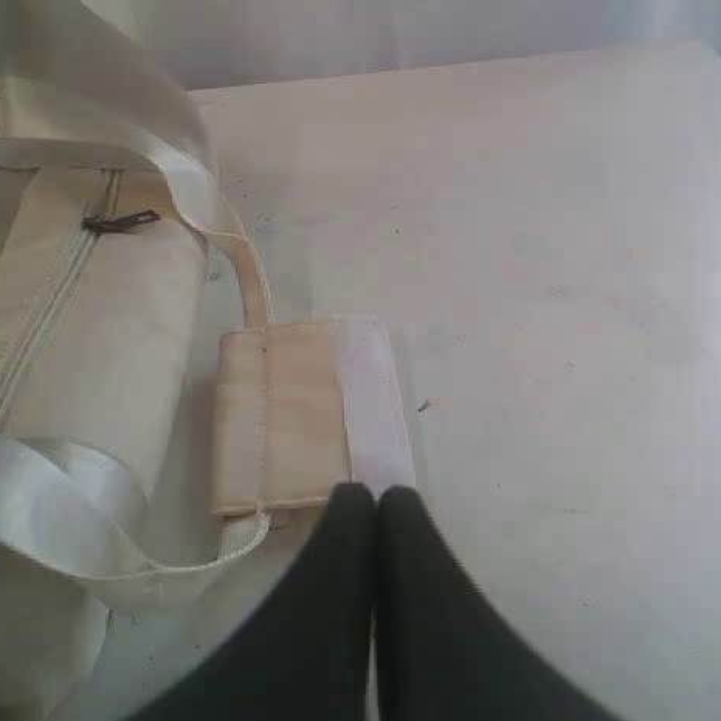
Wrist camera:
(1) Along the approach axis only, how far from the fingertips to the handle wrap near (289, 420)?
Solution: 19.0 cm
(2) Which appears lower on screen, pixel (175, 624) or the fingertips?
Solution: Pixel (175, 624)
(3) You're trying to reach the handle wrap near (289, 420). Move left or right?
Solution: Left
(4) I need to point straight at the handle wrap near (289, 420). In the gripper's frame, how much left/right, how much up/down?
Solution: Left by 3.4 cm / down by 7.4 cm
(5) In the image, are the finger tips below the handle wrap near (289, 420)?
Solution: Yes
